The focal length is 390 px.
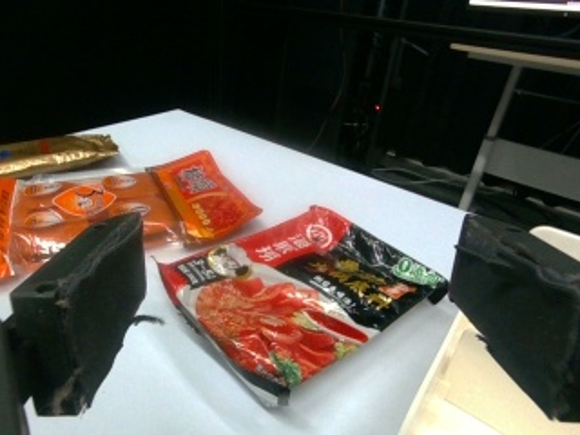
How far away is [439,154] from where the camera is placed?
7.246ft

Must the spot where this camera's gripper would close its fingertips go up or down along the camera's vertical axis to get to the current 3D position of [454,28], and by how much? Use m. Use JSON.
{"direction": "up", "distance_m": 0.495}

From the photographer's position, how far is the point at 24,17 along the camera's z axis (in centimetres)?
95.9

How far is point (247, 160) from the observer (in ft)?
1.891

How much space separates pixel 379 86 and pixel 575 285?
5.518 ft

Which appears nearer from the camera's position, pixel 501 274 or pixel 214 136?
pixel 501 274

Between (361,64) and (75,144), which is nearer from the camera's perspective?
(75,144)

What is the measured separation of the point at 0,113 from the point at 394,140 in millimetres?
1905

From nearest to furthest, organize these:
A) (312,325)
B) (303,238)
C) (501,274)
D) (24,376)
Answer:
(24,376) < (501,274) < (312,325) < (303,238)

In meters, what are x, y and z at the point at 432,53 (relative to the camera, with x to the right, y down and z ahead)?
(0.704, -0.817, 2.016)

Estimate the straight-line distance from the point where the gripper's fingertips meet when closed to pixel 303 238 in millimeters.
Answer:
268

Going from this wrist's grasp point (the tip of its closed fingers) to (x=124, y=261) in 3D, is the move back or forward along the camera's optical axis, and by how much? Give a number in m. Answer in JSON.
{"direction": "back", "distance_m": 0.031}

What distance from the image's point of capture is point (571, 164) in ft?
4.920

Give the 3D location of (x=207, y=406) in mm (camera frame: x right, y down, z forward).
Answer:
(-52, 119, 243)

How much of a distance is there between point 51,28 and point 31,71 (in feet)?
0.438

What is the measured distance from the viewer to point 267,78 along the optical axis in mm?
1536

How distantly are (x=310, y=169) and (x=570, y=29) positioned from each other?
4.608 feet

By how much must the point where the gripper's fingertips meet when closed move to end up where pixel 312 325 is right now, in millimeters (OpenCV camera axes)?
(16, 67, 163)

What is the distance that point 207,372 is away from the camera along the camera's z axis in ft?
0.866

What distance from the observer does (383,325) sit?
0.955 feet

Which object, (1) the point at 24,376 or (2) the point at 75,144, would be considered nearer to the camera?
(1) the point at 24,376

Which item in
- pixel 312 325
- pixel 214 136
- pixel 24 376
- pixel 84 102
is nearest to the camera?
pixel 24 376

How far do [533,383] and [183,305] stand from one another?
230 mm

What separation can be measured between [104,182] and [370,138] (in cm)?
152.4

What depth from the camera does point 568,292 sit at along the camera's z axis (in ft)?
0.217

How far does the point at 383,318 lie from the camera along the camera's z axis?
29.6 centimetres

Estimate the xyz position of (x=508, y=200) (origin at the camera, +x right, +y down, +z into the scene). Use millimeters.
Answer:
(1064, -84, 2011)
